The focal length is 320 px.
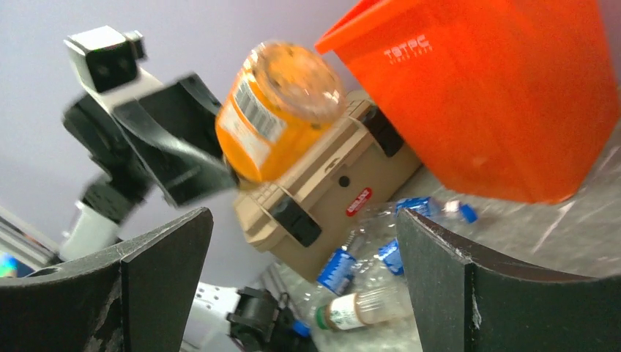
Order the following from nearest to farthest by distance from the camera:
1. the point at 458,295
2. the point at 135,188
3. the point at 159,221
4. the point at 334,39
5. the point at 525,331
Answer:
the point at 525,331 < the point at 458,295 < the point at 135,188 < the point at 334,39 < the point at 159,221

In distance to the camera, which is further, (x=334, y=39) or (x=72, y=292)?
(x=334, y=39)

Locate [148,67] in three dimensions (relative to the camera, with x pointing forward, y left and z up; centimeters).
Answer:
(70.3, 37.5, 23.8)

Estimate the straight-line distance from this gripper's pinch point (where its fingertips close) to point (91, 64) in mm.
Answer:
221

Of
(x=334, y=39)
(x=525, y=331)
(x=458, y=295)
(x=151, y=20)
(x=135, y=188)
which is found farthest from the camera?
(x=151, y=20)

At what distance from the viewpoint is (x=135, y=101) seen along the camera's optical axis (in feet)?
0.847

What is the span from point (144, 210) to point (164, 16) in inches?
17.42

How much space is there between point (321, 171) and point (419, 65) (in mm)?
289

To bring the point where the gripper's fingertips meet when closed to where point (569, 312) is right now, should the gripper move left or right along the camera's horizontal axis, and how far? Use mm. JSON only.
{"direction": "right", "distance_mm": 46}

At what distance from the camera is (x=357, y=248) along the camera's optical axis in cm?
62.8

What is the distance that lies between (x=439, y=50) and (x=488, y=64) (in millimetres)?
57

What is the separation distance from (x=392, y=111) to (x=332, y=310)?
0.351 metres

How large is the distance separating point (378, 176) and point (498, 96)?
0.345 meters

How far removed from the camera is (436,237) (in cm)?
10.1

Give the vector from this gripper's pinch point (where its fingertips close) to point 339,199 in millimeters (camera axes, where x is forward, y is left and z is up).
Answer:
(519, -54, -33)

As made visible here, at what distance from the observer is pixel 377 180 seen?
70.1 cm

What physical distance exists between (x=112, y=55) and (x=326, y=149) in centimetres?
43.8

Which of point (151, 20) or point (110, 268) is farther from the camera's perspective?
point (151, 20)

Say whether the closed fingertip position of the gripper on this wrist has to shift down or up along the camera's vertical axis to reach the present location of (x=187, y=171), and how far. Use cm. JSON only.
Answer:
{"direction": "up", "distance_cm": 2.1}

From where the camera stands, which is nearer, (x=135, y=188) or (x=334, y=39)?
(x=135, y=188)

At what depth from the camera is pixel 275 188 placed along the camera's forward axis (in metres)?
0.648

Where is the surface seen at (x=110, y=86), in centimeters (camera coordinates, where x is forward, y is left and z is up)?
(26.6, 17.3, 7.5)

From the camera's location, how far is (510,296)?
2.44 inches

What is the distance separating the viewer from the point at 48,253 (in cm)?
68.7

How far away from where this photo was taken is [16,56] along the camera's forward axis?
2.102 feet

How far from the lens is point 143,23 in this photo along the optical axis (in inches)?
27.02

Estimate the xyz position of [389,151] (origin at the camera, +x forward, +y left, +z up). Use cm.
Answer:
(67.2, -15.4, 4.9)
